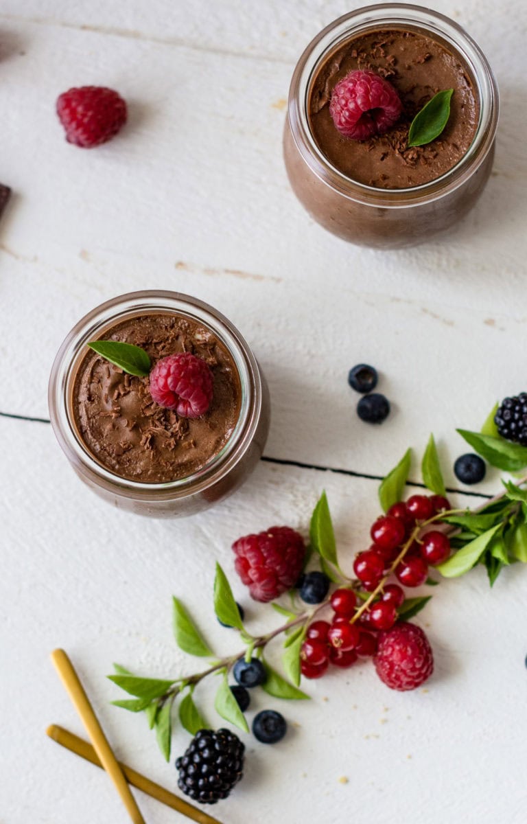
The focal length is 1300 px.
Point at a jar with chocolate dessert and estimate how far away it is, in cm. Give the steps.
Pixel: (159, 403)
Edge pixels: (96, 307), (221, 498)
Span in pixels = √((221 − 96)² + (498 − 307)²) = 228 px
Actual span ≈ 7.0 cm
Depth = focal length × actual span ÷ span in pixels = 1300 × 7.0 ÷ 228 = 39.9 cm
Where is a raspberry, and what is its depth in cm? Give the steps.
Pixel: (269, 561)
Edge pixels: (248, 590), (294, 530)
Span in pixels = √((294 − 248)² + (590 − 530)²) = 76 px
Actual span ≈ 2.5 cm
Depth = focal length × actual span ÷ span in pixels = 1300 × 2.5 ÷ 76 = 42.8 cm
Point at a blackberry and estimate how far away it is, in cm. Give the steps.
Pixel: (211, 765)
Edge pixels: (193, 798), (230, 732)
Span in pixels = √((230 − 193)² + (798 − 732)²) = 76 px
Actual span ≈ 2.5 cm
Depth = focal length × actual span ÷ span in pixels = 1300 × 2.5 ÷ 76 = 42.8 cm
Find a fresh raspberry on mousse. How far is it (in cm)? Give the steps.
Pixel: (364, 106)
Edge pixels: (329, 108), (400, 100)
Span in pixels = √((400 − 329)² + (108 − 100)²) = 71 px
Actual span ≈ 2.1 cm
Depth = focal length × actual span ÷ span in pixels = 1300 × 2.1 ÷ 71 = 38.5 cm
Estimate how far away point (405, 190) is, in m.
0.40
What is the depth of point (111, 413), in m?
0.39
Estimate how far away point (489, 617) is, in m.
0.44
